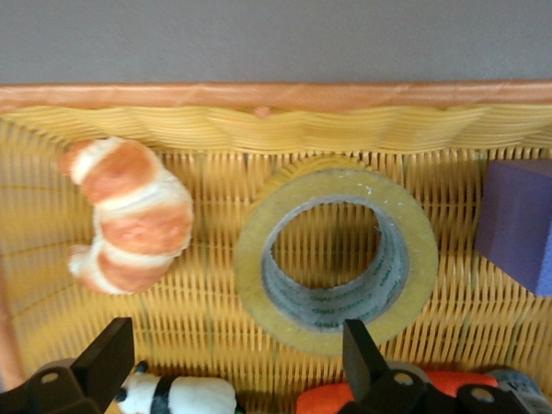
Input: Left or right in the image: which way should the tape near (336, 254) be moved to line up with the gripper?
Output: Left
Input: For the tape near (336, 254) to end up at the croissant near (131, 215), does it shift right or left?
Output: Left
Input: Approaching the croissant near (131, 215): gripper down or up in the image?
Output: Up
